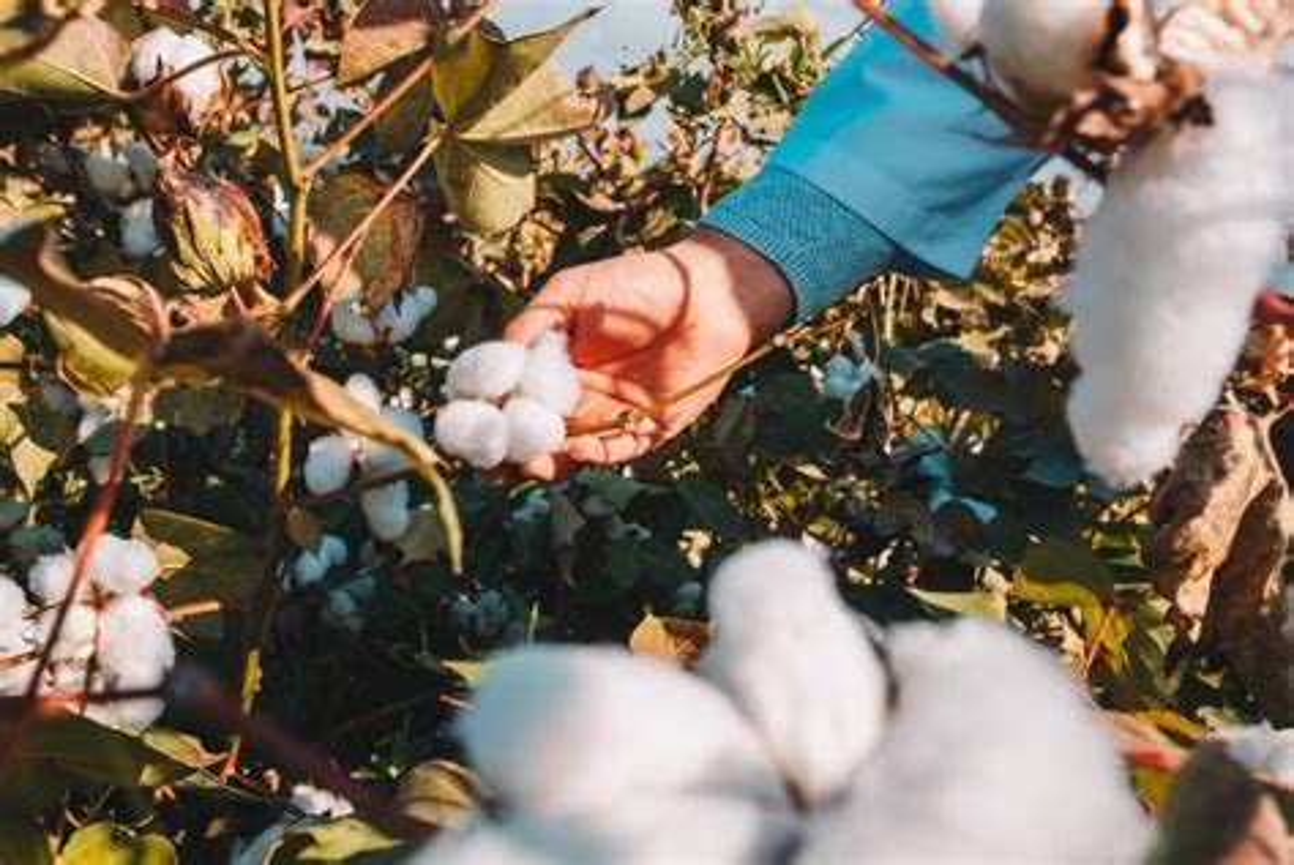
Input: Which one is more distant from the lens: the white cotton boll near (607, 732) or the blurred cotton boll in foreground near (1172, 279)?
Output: The more distant is the blurred cotton boll in foreground.
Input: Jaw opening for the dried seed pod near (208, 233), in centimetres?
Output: Somewhere near 3.3cm.
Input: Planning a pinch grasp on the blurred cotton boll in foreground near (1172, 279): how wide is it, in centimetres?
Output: It measures about 4.0cm.
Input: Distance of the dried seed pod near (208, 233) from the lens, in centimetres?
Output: About 86.2cm.
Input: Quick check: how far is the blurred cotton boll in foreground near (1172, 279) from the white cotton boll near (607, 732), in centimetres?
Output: 19.2cm
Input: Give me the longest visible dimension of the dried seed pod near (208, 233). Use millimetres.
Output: It's about 47mm long.
